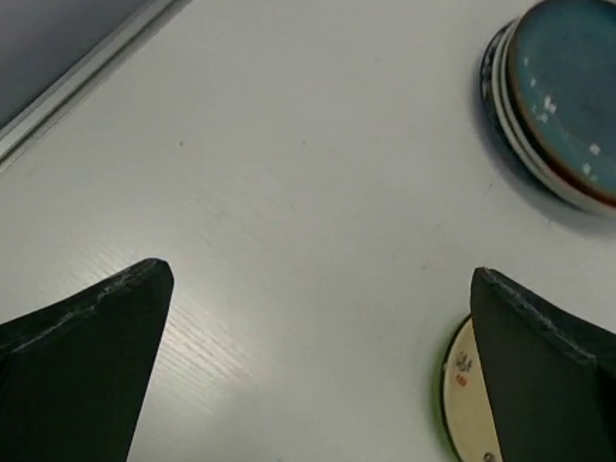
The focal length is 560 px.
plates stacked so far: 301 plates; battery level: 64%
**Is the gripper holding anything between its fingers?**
No, it's empty.

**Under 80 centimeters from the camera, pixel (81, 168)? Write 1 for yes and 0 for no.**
1

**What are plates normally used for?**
They are normally used for serving and eating food.

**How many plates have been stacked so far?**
301 plates have been stacked so far.

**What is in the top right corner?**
It is a stack of plates with a blue-green one on top.

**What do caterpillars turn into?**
Butterflies or moths.

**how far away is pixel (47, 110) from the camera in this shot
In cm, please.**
42.3

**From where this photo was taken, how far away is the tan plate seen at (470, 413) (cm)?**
40.2

